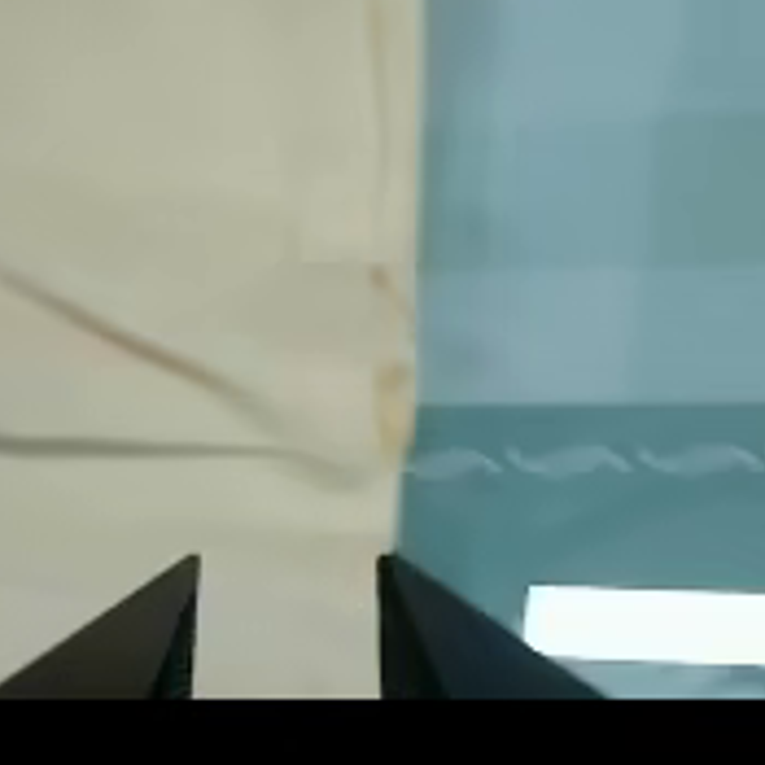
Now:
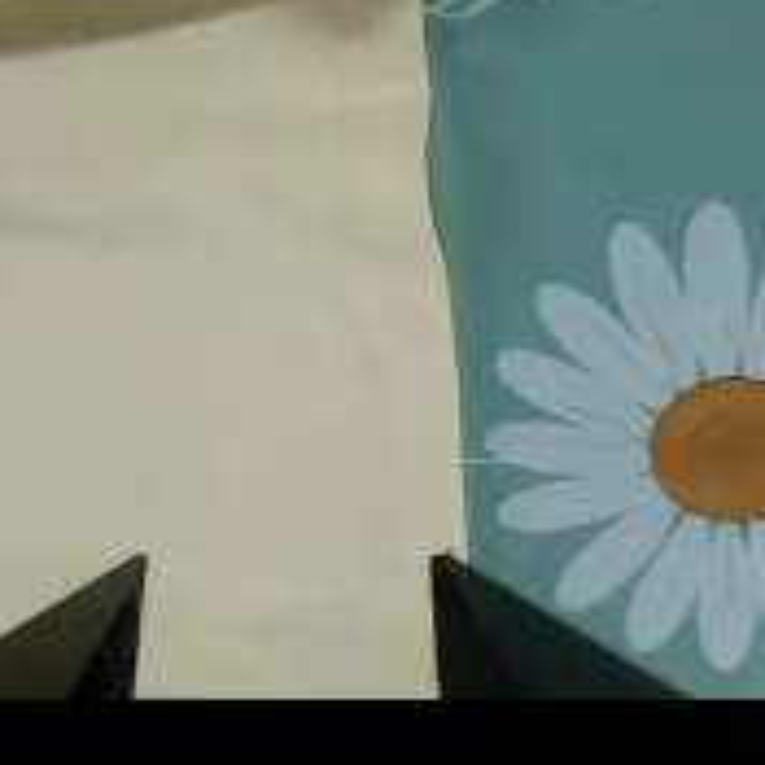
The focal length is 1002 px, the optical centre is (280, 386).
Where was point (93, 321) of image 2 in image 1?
hidden
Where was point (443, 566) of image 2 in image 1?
on the gripper
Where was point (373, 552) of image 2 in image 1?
out of view
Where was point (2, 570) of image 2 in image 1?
out of view
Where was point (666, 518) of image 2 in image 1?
out of view
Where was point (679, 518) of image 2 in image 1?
out of view
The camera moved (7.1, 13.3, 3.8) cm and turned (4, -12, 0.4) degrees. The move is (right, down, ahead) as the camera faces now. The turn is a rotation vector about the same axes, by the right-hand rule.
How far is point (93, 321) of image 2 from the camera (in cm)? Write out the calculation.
Same point in image 1: hidden, so can't triangulate
Depth ~ 29.4 cm
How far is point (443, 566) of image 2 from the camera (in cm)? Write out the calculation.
Same point in image 1: it moves with the camera, so can't triangulate
Depth ~ 18.9 cm
